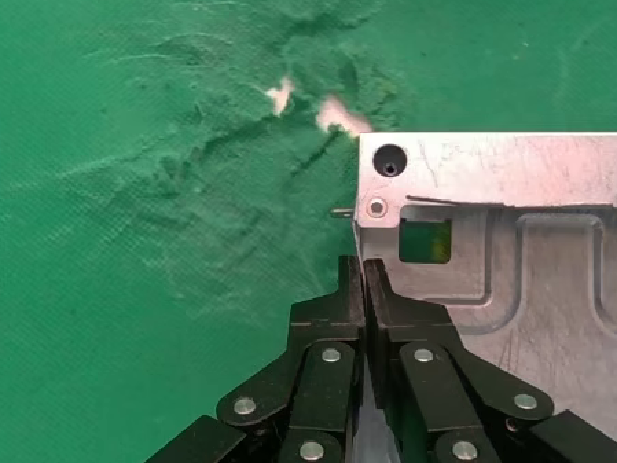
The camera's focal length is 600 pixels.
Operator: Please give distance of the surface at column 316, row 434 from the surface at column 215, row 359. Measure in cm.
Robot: It's about 8.4 centimetres.
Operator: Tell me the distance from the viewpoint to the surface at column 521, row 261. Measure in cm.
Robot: Roughly 15.3 centimetres from the viewpoint.
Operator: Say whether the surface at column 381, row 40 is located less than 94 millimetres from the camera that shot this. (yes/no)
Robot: no
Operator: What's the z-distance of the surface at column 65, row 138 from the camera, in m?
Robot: That's 0.172 metres.
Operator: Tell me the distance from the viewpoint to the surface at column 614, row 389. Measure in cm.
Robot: The surface at column 614, row 389 sits about 14.7 centimetres away.
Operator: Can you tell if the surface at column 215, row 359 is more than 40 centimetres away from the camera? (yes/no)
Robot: no
